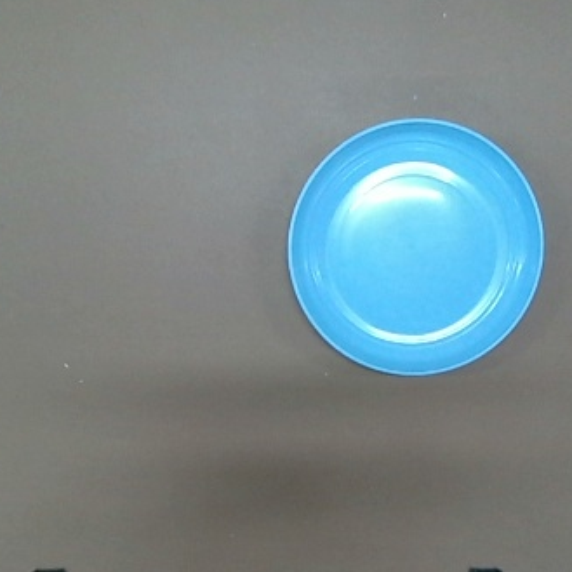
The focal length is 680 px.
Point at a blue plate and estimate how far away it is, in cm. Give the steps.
Pixel: (418, 226)
Edge pixels: (289, 247), (543, 247)
Apparent size = 543 - 289 = 254 px
True size ≈ 19.6 cm
Depth = focal length × true size / apparent size = 680 × 19.6 / 254 = 52.5 cm
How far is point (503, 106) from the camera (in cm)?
52.8
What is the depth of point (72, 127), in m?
0.535
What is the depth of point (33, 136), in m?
0.536
